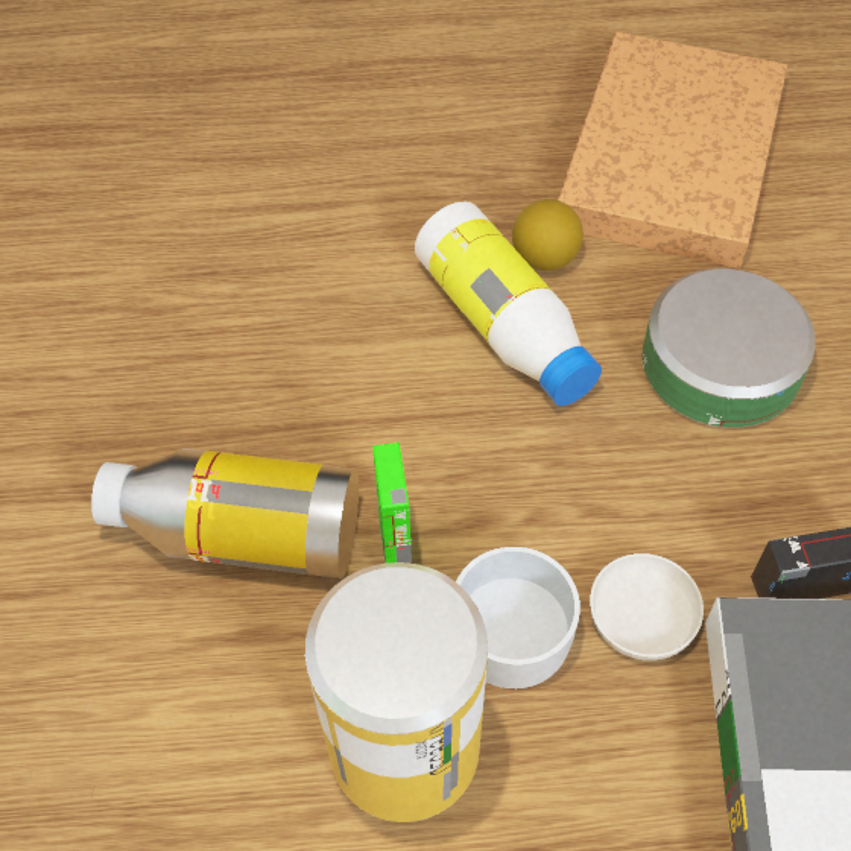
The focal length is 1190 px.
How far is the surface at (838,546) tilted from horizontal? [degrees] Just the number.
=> 0
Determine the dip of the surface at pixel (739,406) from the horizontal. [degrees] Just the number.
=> 89
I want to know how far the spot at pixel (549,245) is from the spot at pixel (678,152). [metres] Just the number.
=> 0.113
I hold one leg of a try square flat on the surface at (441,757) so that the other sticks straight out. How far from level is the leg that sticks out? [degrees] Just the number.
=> 0
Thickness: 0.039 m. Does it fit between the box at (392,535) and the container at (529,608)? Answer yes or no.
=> no
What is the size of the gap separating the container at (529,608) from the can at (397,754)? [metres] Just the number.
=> 0.013
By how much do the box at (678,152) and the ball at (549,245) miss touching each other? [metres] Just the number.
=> 0.004
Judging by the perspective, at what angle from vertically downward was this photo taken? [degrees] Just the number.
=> 33
